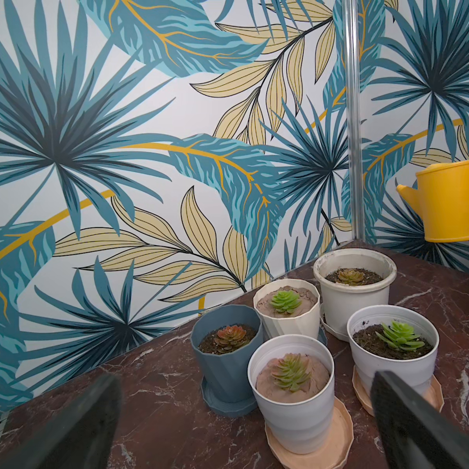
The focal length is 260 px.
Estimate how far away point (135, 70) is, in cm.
60.6
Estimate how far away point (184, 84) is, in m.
0.664
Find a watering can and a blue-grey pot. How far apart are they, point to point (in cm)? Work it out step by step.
Watering can: pixel (448, 201), depth ~ 42.6 cm
Blue-grey pot: pixel (224, 368), depth ~ 44.1 cm
Gap in the image plane ~ 44.8 cm
Depth gap = 44.1 - 42.6 = 1.5 cm
Straight-line distance = sqrt(gap in the image plane**2 + depth gap**2) = sqrt(44.8**2 + 1.5**2) = 44.8 cm
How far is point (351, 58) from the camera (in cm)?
87.7
